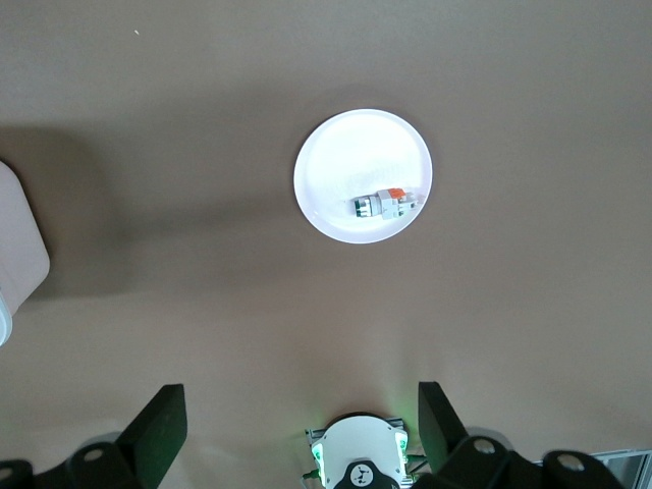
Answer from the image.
Q: Looking down from my wrist, is the white plate @ (365, 152) off to my left? Answer in JSON.
A: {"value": false}
Q: How far must the jaws travel forward to reach the level of the white plate @ (365, 152) (cm)? Round it. Answer in JSON.
A: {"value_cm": 38}
